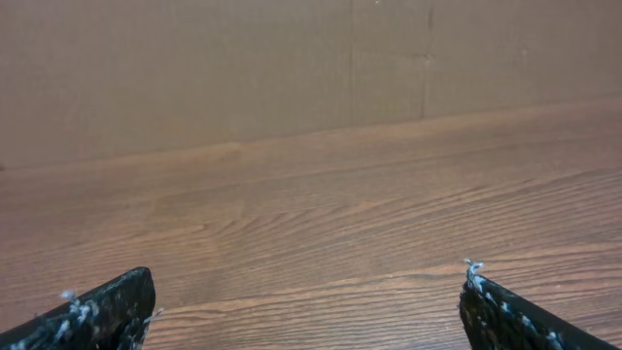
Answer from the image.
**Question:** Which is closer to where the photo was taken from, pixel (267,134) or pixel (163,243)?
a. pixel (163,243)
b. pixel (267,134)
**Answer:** a

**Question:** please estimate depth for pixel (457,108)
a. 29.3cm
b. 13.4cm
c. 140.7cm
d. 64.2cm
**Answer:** d

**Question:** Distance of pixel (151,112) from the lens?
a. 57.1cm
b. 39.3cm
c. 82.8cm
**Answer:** a

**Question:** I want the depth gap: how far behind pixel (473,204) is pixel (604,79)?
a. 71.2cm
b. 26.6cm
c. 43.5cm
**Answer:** b

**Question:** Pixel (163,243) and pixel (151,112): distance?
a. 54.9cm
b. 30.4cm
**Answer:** b

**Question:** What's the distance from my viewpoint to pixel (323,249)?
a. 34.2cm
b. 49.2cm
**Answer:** a

